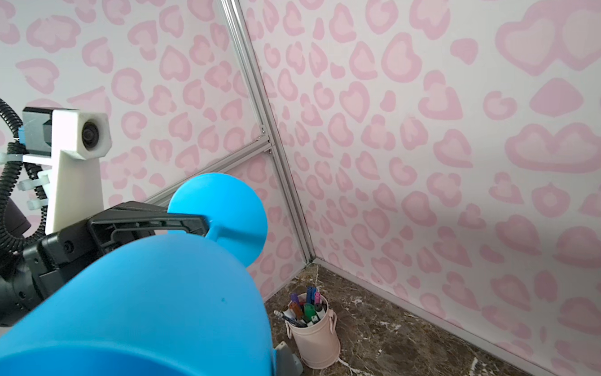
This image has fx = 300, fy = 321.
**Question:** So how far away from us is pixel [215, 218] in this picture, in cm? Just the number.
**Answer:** 21.1

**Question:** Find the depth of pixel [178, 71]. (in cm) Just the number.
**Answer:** 68.9

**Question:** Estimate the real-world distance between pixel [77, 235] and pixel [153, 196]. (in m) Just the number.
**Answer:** 0.537

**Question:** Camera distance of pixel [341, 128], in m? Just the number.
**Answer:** 0.678

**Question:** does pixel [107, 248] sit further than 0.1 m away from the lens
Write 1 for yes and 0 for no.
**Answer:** 1

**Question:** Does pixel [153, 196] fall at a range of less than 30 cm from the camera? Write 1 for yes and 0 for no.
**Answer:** 0

